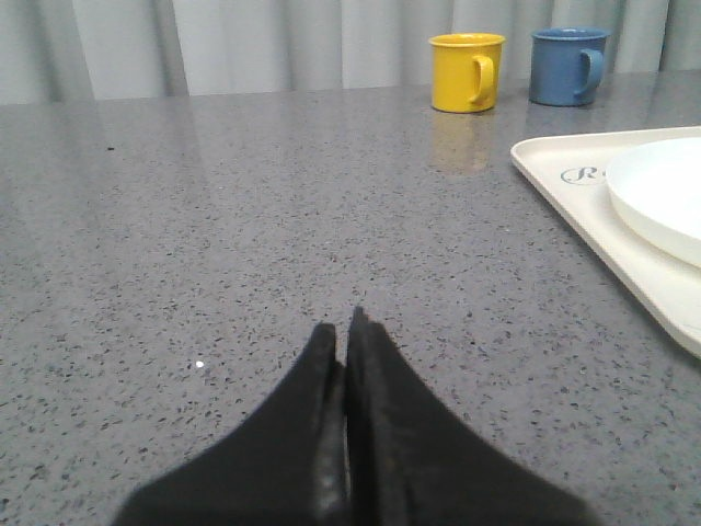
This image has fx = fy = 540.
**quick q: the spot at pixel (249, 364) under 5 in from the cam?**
nope

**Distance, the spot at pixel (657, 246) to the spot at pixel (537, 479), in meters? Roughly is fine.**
about 0.25 m

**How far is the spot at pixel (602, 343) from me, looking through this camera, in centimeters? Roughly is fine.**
about 22 cm

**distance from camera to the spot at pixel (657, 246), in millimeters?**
about 278 mm

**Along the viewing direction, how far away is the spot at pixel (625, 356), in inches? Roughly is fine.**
about 8 in

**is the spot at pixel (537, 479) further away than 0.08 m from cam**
nope

